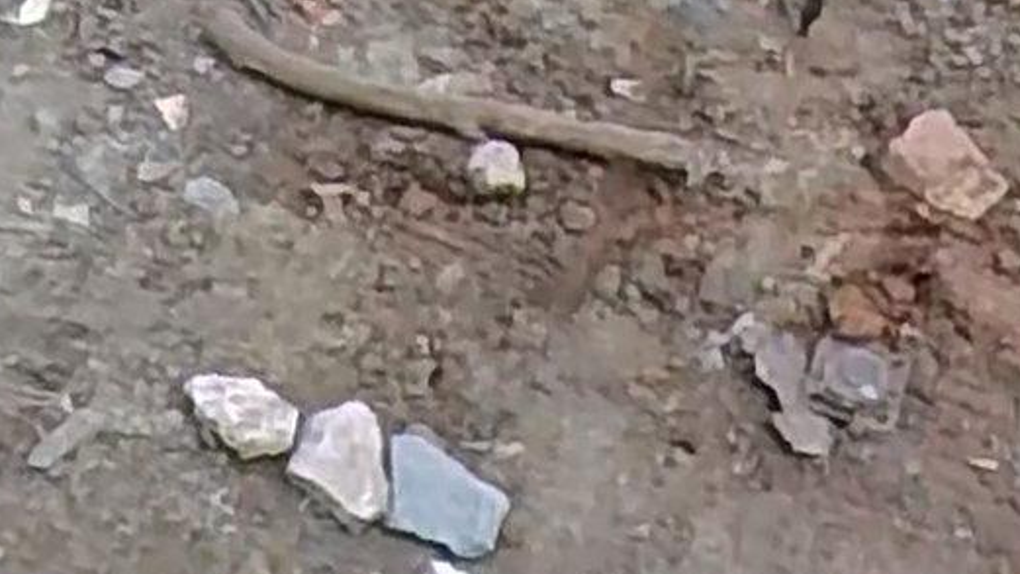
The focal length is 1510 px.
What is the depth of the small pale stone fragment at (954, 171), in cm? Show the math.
Endpoints: (906, 125), (986, 213)
True size ≈ 5.6 cm
Apparent size = √((986 − 906)² + (213 − 125)²) = 119 px
Depth = focal length × true size / apparent size = 1510 × 5.6 / 119 = 71.1 cm
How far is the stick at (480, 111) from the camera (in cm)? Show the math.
Endpoints: (204, 34), (692, 172)
True size ≈ 23.5 cm
Apparent size = √((692 − 204)² + (172 − 34)²) = 507 px
Depth = focal length × true size / apparent size = 1510 × 23.5 / 507 = 70.0 cm
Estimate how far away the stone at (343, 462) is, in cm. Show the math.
Endpoints: (356, 400), (356, 521)
True size ≈ 4.8 cm
Apparent size = 521 − 400 = 121 px
Depth = focal length × true size / apparent size = 1510 × 4.8 / 121 = 59.9 cm
